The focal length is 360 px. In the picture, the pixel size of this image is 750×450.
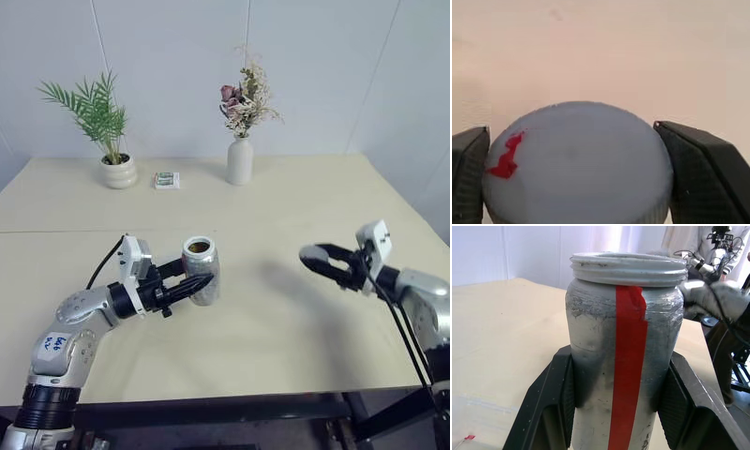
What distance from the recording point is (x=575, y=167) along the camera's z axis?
0.086m

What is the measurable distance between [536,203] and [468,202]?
1.5cm

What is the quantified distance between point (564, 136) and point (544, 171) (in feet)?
0.042

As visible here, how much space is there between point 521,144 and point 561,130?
0.46 inches

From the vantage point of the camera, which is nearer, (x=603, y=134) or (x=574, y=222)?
(x=574, y=222)

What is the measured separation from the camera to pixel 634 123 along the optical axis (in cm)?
9.9

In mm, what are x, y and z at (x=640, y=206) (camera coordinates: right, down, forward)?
(8, 20, 78)

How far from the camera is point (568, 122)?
0.099 metres

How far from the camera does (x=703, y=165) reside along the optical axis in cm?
7.5

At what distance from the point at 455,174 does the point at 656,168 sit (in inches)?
1.79

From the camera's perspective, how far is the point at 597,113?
10.2 cm

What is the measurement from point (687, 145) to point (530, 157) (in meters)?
0.037

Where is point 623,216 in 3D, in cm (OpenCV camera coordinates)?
(0.5, 2.2, 7.6)

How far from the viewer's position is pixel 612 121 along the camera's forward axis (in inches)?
3.92

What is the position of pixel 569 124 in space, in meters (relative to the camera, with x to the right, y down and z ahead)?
(-0.009, 0.003, 0.099)

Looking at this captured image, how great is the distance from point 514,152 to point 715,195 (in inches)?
1.87

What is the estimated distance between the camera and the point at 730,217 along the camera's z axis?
6.6 cm

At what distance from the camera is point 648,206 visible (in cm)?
7.8

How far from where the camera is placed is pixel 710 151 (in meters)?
0.077
